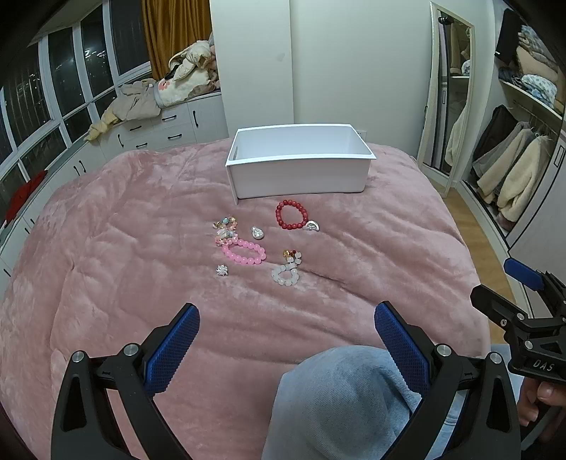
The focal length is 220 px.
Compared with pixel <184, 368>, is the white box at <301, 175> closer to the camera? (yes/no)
No.
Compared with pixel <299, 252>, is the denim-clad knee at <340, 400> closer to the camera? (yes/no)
Yes.
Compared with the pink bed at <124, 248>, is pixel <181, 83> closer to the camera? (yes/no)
No.
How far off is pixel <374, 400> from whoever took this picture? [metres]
0.117 metres.
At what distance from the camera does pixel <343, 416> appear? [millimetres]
118 millimetres.
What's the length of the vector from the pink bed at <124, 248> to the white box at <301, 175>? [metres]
0.412 metres.
